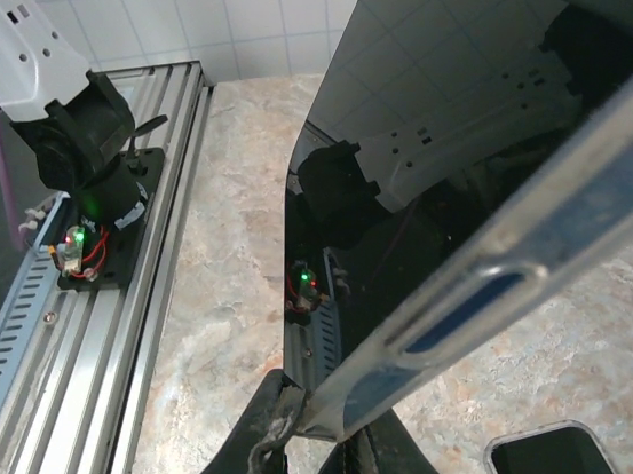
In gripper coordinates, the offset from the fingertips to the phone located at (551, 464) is 15.0 centimeters right, 18.5 centimeters down and 12.0 centimeters forward.
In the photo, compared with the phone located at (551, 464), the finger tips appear higher.
